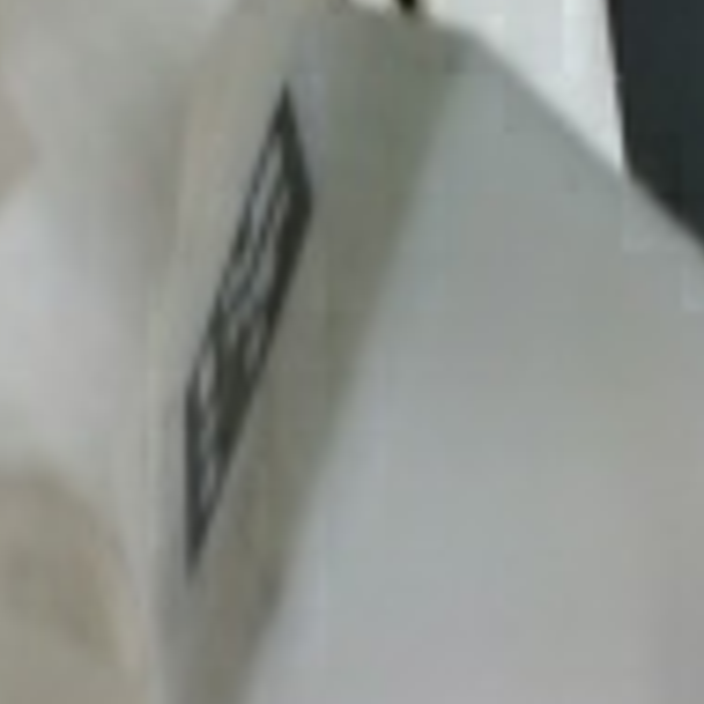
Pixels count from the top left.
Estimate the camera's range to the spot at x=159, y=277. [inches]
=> 6.5 inches
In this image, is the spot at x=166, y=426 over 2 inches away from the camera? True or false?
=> true
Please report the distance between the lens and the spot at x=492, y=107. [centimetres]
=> 6.9 centimetres
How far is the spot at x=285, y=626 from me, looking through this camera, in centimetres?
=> 7.5 centimetres
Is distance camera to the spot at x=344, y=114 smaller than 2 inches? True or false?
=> false
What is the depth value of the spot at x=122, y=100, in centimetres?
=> 15.9 centimetres
